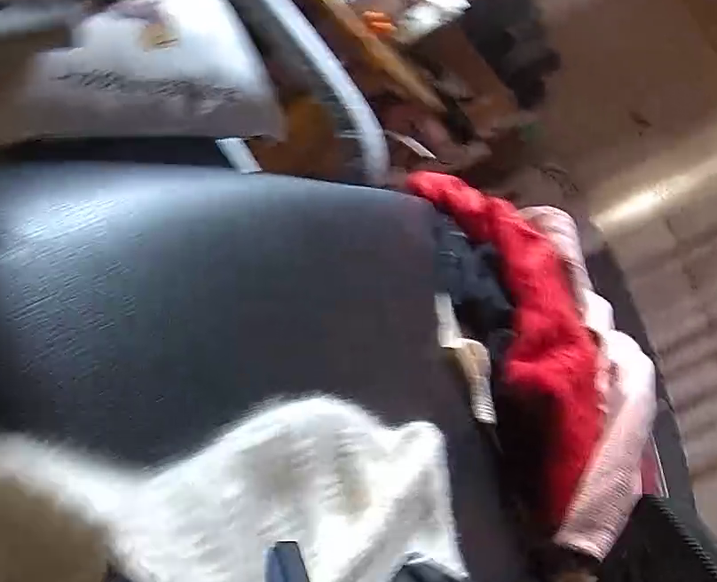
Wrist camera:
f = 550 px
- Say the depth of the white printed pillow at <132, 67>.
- 454 mm
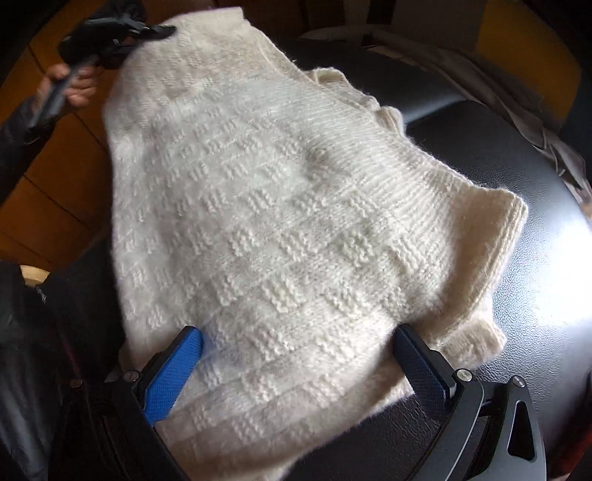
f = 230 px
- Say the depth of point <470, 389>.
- 52 mm
